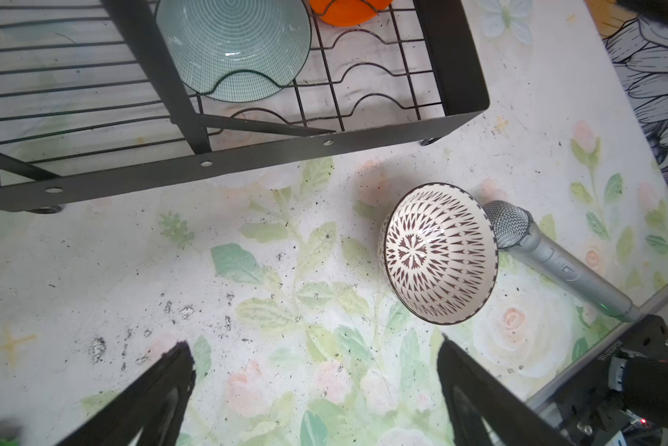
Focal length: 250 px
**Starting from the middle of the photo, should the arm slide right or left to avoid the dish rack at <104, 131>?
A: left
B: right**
B

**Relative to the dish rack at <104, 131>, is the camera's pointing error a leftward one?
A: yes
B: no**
B

